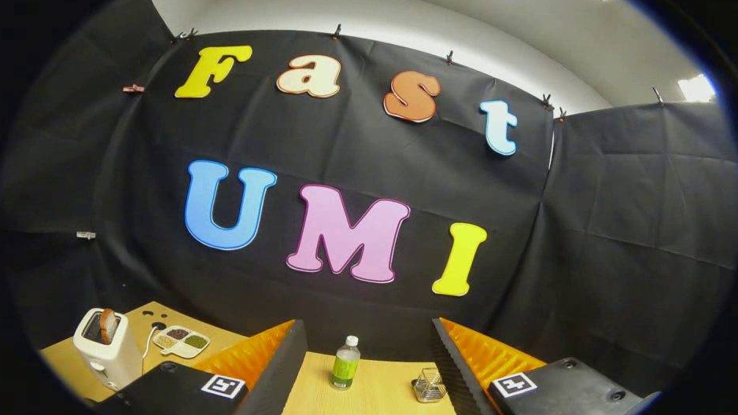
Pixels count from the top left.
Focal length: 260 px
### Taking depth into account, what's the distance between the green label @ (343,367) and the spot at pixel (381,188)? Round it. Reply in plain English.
The segment joining the green label @ (343,367) and the spot at pixel (381,188) has a length of 0.62 m.

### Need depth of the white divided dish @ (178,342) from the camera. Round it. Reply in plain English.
The white divided dish @ (178,342) has a depth from the camera of 0.50 m.

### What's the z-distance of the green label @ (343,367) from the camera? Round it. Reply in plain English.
Relative to the camera, the green label @ (343,367) sits at a depth of 0.52 m.

